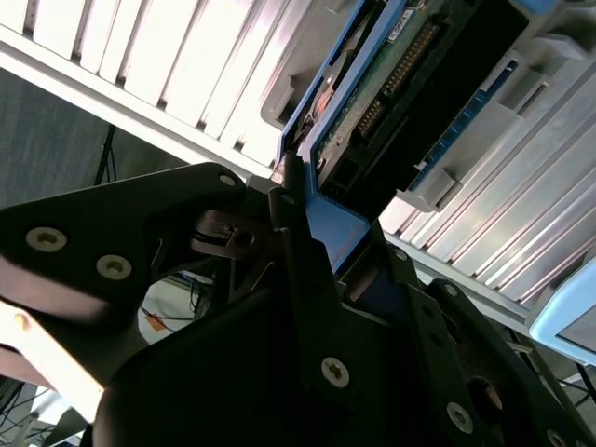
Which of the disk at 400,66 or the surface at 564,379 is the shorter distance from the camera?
disk at 400,66
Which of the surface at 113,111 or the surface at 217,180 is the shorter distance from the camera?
surface at 217,180
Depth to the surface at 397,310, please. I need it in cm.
10.1
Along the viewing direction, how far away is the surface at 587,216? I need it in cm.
39.9
